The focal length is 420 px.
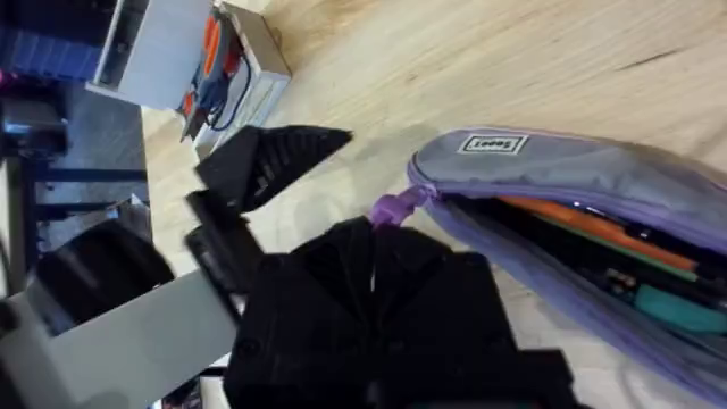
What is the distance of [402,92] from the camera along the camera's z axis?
0.371 metres

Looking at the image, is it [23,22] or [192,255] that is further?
[23,22]

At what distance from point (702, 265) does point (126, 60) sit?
23.17 inches

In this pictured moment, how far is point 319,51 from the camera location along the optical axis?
0.447 metres

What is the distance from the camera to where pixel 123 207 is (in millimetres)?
2422

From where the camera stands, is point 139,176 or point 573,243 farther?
point 139,176

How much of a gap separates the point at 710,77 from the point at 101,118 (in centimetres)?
476.8

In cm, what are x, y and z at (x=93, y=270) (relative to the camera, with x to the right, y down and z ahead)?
(-16.4, 4.3, 24.8)

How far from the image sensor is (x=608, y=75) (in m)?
0.260

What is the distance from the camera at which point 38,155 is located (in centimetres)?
500.3

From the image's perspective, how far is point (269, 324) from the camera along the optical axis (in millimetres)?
118

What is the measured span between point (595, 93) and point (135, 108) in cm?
382.1

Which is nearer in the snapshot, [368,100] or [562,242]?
[562,242]

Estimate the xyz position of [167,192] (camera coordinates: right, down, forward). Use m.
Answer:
(-0.349, -0.011, 0.722)

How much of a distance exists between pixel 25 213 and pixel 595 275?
90.42 inches

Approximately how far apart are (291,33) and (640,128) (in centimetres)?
37.3

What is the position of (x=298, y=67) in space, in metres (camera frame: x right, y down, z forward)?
(-0.080, -0.149, 0.473)

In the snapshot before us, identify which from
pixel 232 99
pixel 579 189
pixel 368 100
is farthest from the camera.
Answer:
pixel 232 99

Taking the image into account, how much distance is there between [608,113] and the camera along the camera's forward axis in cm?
26.0

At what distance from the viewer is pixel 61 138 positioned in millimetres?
5019

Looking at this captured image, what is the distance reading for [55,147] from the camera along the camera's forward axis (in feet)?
16.559

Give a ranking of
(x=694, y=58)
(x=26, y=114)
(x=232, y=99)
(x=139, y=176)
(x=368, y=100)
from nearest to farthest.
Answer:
(x=694, y=58) → (x=368, y=100) → (x=232, y=99) → (x=139, y=176) → (x=26, y=114)

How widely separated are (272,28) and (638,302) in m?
0.467
